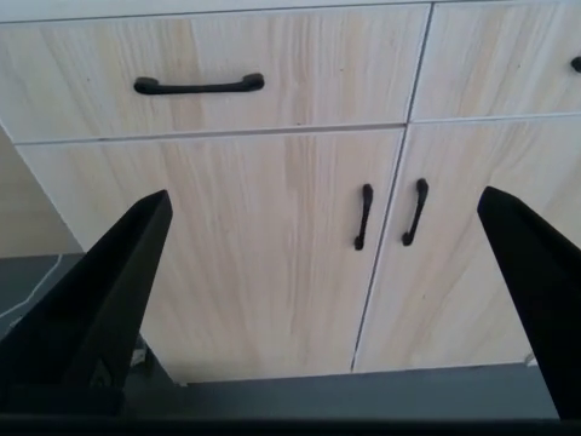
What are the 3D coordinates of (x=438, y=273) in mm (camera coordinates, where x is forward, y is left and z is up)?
(779, -293, -109)

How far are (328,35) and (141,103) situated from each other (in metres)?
0.21

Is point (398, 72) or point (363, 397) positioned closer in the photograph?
point (398, 72)

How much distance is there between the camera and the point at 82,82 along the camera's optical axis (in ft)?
1.37

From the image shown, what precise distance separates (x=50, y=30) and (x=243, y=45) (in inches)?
7.03

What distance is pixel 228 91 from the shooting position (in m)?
0.42

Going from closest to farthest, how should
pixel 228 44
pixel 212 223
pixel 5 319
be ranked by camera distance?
1. pixel 228 44
2. pixel 212 223
3. pixel 5 319

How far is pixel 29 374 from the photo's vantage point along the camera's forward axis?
63mm

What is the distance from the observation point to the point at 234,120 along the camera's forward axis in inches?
18.43

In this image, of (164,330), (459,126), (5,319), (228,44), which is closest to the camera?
(228,44)

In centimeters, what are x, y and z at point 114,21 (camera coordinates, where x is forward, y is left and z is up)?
(36.9, 16.2, 18.2)

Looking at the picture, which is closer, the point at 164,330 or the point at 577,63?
the point at 577,63

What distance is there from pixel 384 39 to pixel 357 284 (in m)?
0.50

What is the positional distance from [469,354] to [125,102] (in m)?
1.03

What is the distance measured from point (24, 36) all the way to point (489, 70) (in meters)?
0.48

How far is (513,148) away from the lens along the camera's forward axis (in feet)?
1.79

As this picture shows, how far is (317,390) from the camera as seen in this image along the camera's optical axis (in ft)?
3.40

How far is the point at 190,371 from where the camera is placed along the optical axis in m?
1.05

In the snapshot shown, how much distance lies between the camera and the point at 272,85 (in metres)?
0.44

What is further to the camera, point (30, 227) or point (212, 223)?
point (30, 227)

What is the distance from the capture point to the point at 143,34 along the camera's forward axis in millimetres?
381

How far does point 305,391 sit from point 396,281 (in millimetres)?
445

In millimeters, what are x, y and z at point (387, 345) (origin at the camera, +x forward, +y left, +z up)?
(1003, -247, -325)
